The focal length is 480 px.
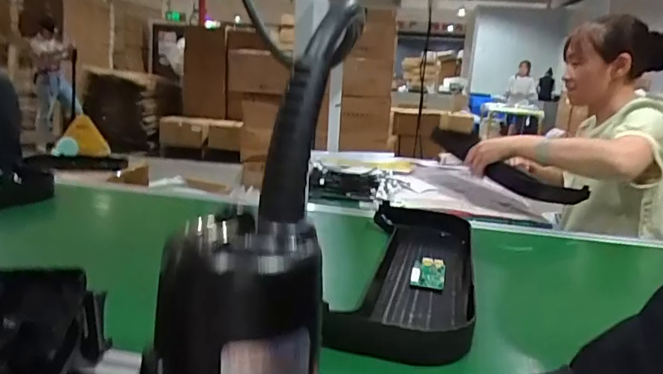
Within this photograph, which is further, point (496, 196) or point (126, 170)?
point (126, 170)

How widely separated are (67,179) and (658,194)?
235.7cm

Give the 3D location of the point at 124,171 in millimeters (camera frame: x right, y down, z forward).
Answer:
(-1033, -77, 2415)

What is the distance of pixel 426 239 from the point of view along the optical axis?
95.8 cm

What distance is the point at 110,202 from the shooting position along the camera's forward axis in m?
1.03

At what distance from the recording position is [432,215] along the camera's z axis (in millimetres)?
991

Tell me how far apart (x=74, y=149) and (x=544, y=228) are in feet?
7.94

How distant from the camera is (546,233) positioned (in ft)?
3.36

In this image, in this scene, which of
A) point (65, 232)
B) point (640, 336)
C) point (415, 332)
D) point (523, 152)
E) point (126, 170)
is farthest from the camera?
point (126, 170)

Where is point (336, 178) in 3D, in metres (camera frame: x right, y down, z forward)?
(0.013, -0.023, 1.282)

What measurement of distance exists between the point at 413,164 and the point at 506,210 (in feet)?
1.57

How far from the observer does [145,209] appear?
1.03 meters

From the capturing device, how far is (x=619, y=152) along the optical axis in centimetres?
101.4

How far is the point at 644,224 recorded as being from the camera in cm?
115.0

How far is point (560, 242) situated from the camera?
970 mm

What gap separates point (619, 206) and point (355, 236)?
2.233ft

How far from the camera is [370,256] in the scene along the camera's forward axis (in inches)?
36.38

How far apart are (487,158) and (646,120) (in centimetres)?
34.4

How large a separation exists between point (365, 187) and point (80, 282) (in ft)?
3.09

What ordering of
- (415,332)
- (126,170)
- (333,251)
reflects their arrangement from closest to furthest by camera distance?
(415,332)
(333,251)
(126,170)

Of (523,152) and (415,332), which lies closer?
(415,332)

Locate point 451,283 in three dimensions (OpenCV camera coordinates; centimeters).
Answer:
(20.2, 16.1, 81.2)
